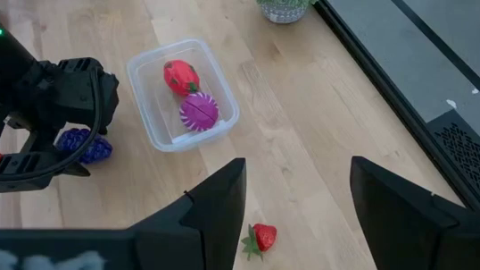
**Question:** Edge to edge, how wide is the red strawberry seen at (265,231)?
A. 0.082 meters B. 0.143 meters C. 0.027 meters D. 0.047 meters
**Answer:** C

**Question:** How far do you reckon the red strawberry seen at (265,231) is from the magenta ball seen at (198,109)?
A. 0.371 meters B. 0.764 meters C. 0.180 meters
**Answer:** C

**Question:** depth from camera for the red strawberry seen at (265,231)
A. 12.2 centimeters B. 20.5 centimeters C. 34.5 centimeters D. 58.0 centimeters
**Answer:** C

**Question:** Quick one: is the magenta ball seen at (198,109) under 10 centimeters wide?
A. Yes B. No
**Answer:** A

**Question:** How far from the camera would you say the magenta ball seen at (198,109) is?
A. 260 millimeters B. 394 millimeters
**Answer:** B

